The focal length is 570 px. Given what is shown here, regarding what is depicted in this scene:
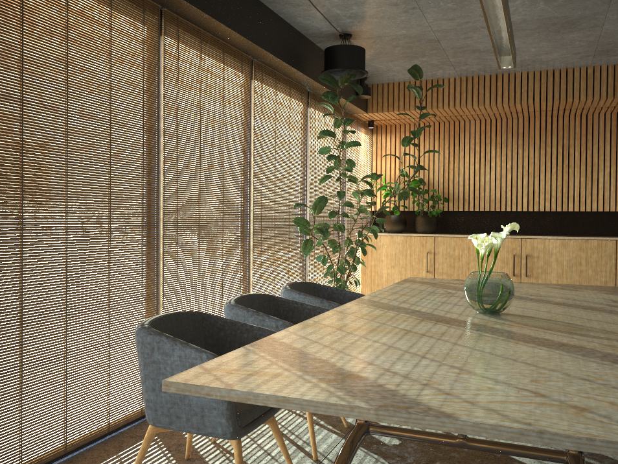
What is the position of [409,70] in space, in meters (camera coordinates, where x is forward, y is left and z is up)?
(6.63, -1.16, 1.87)

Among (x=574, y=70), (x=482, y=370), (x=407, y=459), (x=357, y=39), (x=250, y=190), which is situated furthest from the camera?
(x=574, y=70)

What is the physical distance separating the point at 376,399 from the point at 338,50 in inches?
194

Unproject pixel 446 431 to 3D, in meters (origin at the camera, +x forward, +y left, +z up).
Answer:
(1.61, -0.38, -0.56)

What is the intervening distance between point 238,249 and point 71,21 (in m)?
2.58

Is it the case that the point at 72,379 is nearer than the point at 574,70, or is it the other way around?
the point at 72,379

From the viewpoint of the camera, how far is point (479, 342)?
2613 millimetres

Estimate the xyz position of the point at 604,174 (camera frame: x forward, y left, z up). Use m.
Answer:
(8.54, -4.41, 0.85)

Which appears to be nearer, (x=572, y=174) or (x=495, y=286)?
(x=495, y=286)

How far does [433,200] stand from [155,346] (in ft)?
22.1

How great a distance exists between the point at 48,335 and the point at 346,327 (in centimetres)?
179

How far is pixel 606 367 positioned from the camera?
2.18 metres

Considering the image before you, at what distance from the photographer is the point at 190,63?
4.72 m

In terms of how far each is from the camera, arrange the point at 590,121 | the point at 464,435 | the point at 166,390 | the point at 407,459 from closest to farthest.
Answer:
1. the point at 166,390
2. the point at 464,435
3. the point at 407,459
4. the point at 590,121

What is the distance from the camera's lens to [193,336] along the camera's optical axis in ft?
11.1

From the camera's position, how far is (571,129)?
852 cm

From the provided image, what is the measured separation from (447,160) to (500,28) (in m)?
5.13

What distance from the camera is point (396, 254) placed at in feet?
29.3

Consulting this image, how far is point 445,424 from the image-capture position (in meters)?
1.61

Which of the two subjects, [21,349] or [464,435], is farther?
[21,349]

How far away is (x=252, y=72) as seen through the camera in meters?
5.74

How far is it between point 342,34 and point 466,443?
4.86 meters

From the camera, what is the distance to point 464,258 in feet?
28.1
